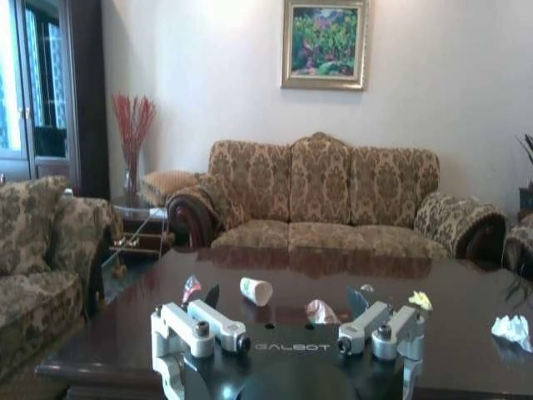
1. I'd like the real length of the paper cup, please. [meters]
Roughly 0.12 m.
